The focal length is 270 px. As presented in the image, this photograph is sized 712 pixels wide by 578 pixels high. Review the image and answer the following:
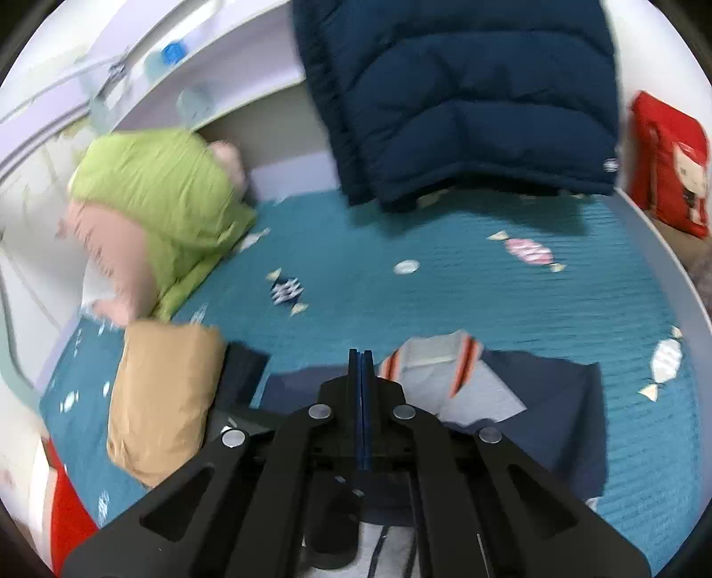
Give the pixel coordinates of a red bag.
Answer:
[672, 165]

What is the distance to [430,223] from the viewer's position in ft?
1.98

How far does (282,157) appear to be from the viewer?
0.82m

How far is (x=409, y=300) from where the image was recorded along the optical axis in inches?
18.30

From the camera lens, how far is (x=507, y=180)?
1.588 ft

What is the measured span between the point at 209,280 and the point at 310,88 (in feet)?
1.82

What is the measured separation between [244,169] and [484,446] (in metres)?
1.04

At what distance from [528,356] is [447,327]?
135 millimetres

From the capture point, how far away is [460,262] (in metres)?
0.49

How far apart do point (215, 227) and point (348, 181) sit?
0.41 m

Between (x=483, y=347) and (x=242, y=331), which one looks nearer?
(x=483, y=347)

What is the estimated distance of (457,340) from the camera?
379 millimetres

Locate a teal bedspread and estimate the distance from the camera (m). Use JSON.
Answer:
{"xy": [445, 289], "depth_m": 0.459}

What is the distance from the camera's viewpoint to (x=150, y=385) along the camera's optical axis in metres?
0.31

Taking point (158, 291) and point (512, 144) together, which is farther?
point (158, 291)

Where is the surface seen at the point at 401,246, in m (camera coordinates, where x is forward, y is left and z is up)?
(0.573, -0.096, 0.096)

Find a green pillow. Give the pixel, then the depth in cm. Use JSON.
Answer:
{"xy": [165, 196], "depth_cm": 55.4}

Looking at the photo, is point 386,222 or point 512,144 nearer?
point 512,144

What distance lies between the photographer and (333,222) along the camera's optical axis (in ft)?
2.35

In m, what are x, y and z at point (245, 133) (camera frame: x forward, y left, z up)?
(0.757, 0.369, 0.531)
